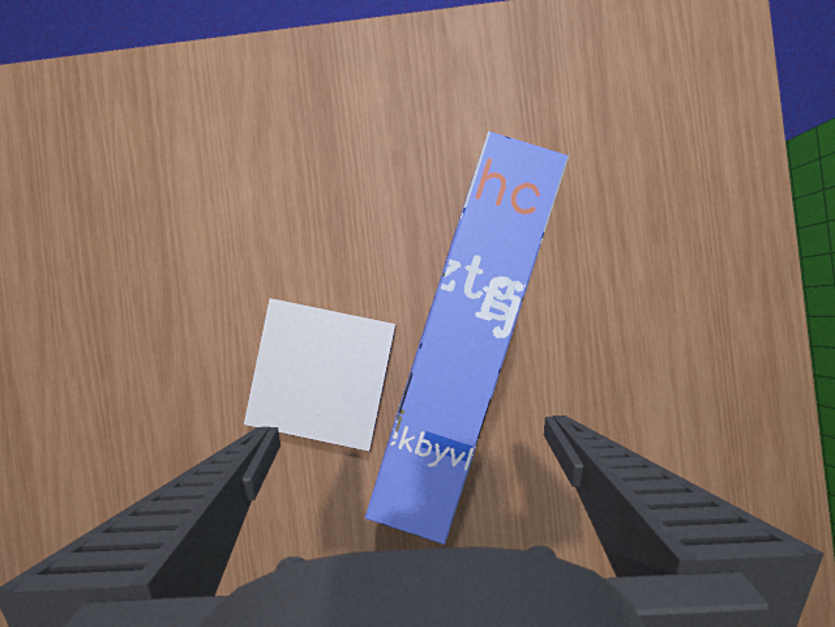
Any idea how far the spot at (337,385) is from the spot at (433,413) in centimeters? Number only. 9
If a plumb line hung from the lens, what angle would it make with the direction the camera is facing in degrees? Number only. 1
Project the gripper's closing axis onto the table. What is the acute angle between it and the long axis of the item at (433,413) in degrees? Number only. 70
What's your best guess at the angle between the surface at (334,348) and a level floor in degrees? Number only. 0
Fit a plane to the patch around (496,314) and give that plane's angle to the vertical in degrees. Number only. 90
